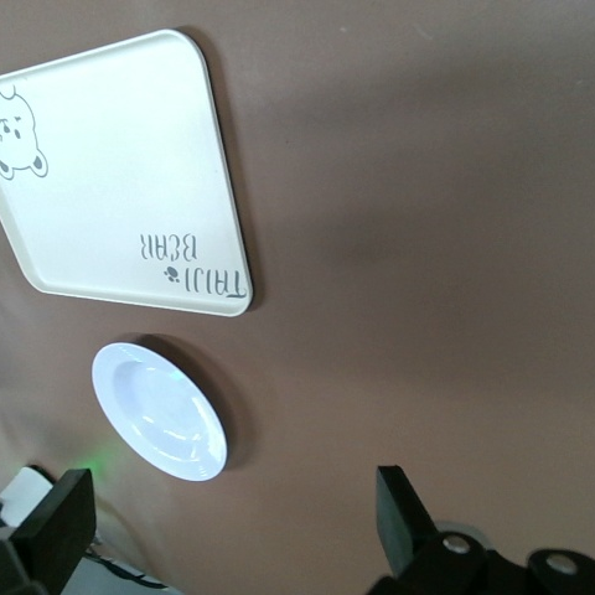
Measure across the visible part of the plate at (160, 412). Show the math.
Actual size ~ 21.9 cm
Edges: (99, 352), (220, 473)
Size in pixels = sqrt((220 - 99)**2 + (473 - 352)**2) = 171 px
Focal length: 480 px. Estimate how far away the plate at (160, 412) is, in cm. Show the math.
Depth = focal length * actual size / size in pixels = 480 * 21.9 / 171 = 61.5 cm
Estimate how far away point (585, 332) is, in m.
0.34
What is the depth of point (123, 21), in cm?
41.3
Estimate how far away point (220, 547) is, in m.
0.78
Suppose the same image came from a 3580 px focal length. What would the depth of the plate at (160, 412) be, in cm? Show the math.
Depth = focal length * actual size / size in pixels = 3580 * 21.9 / 171 = 458.5 cm
